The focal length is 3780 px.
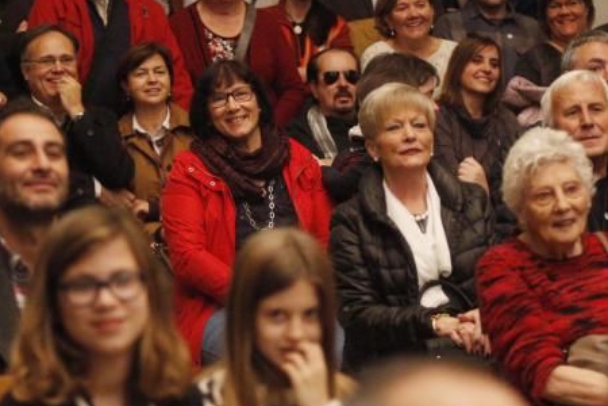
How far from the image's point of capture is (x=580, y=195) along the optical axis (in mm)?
8983

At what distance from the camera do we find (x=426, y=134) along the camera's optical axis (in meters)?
10.3

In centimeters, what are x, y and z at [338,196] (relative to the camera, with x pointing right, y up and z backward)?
(10, 2, -1140)

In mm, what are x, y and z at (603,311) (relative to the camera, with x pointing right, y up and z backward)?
(696, -253, -8780)

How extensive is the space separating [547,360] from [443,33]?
6.54 meters

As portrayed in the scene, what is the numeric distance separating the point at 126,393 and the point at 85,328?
149mm

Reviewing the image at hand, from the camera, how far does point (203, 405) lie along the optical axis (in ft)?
21.4

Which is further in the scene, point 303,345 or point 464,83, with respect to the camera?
point 464,83

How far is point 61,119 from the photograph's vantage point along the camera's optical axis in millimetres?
12309

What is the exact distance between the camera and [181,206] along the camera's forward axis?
426 inches

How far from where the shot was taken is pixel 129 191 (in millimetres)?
12056

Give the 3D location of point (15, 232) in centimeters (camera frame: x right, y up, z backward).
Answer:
(-62, -6, -812)

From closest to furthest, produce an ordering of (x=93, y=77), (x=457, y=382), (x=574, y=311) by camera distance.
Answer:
(x=457, y=382) < (x=574, y=311) < (x=93, y=77)

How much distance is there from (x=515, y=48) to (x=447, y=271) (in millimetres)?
4812

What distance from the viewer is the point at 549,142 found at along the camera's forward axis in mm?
9270

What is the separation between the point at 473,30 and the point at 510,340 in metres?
6.33

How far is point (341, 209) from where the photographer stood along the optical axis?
401 inches

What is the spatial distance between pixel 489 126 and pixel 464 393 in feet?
27.9

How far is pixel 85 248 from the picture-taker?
6327 mm

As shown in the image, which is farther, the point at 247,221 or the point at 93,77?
the point at 93,77

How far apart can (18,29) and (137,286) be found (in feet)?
27.1

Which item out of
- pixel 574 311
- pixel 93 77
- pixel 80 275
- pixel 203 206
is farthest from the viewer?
pixel 93 77

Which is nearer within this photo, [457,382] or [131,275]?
[457,382]
